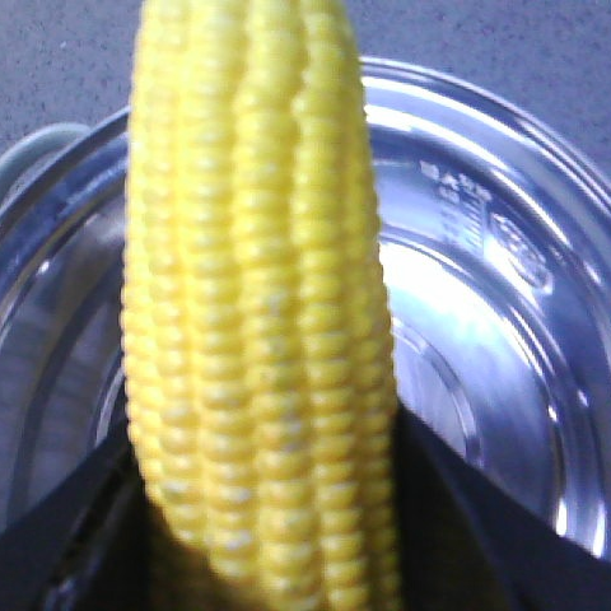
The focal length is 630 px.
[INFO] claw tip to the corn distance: 3.9 centimeters.
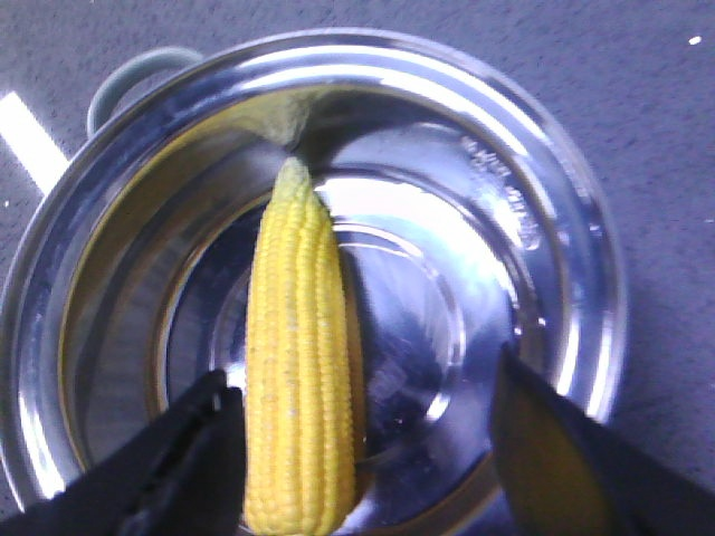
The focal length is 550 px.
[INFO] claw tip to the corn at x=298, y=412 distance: 11.7 centimeters.
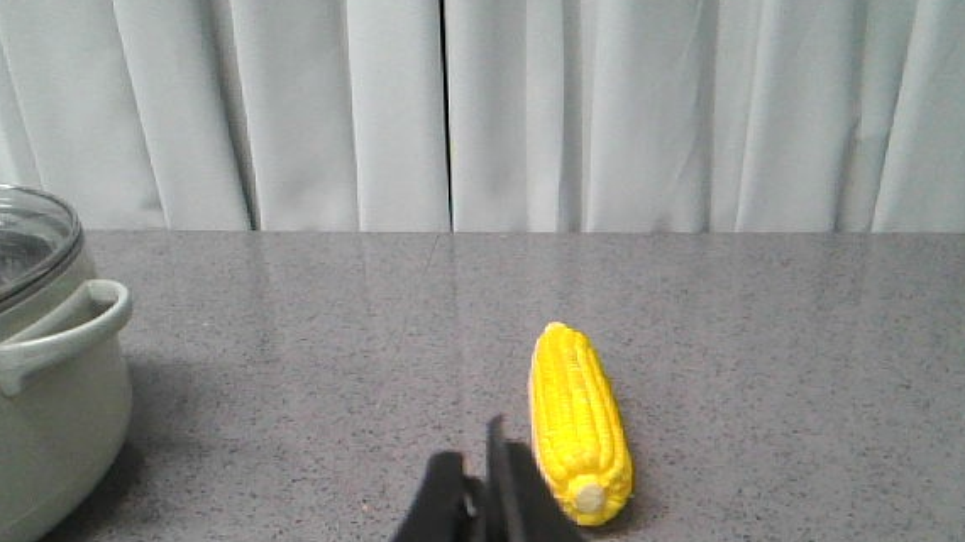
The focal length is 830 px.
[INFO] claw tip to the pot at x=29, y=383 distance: 32.9 centimeters.
